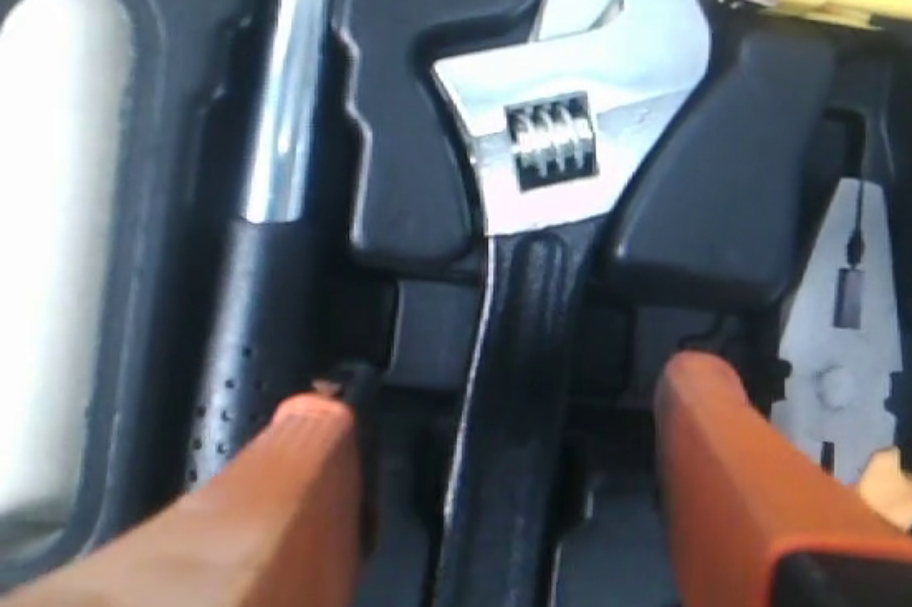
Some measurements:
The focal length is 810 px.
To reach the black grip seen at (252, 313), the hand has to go left.
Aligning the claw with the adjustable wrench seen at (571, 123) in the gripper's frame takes 0.7 cm to the right and 4.2 cm up.
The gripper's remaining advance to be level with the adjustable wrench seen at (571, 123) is 1.1 cm.
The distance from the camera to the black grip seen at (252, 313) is 11.1 cm.
